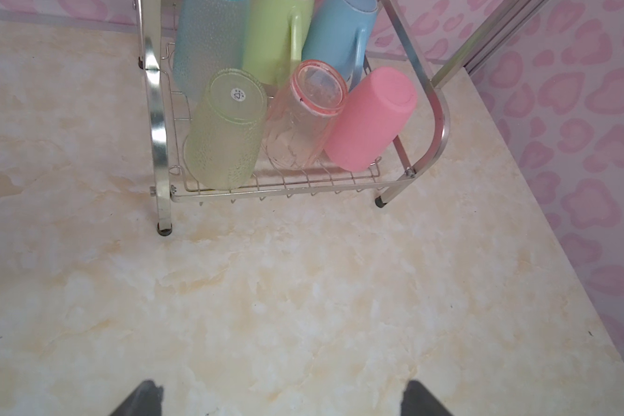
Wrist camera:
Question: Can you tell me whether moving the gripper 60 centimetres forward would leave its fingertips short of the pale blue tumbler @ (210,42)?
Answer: no

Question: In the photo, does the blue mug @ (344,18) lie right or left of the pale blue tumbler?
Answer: right

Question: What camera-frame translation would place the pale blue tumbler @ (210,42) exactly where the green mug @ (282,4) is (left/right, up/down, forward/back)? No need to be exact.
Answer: right by 7 centimetres / up by 5 centimetres / forward by 3 centimetres

